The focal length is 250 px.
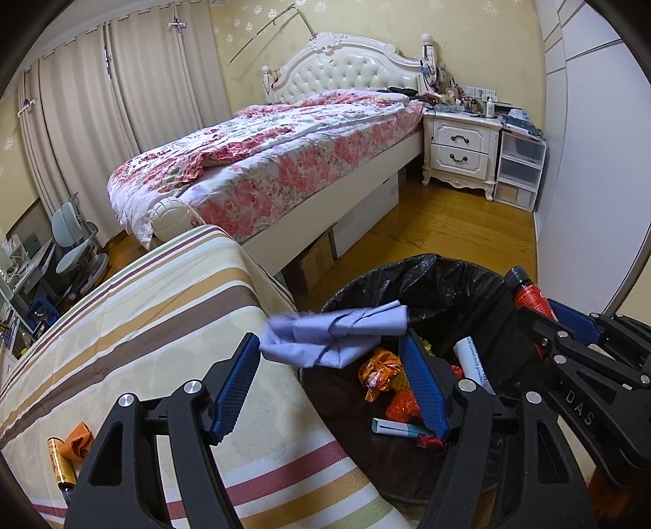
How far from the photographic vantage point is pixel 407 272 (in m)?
0.291

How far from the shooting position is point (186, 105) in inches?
78.82

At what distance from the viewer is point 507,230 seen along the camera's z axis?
116.0 centimetres

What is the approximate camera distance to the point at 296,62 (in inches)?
71.45

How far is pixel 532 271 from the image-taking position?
3.002ft

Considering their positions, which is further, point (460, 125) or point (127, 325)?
point (460, 125)

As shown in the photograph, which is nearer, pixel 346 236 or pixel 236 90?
pixel 346 236

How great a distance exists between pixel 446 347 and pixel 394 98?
1488 millimetres

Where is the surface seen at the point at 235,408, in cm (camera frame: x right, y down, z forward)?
(-3.5, 5.0, 7.9)

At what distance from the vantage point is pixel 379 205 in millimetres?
1307

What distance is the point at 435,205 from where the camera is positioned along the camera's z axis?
1.433 metres

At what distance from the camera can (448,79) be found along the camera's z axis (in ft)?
4.249

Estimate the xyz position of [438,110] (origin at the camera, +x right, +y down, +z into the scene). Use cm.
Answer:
(73.1, -108.9, 128.5)

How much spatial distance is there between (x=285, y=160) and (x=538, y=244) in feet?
4.296

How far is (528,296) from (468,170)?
1616 millimetres

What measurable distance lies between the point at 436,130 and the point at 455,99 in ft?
1.249

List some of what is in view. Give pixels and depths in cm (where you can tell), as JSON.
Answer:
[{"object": "orange wrapper", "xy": [77, 442]}, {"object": "crumpled pale blue tissue", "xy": [338, 336], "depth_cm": 11.0}, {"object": "white tube", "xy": [474, 360], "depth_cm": 24.4}, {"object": "striped cloth", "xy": [163, 326], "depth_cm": 18.3}, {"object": "white nightstand", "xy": [462, 148], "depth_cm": 129.3}, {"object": "wooden floor", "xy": [448, 227], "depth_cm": 125.1}]

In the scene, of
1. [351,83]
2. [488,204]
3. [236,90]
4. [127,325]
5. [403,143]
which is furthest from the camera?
[236,90]
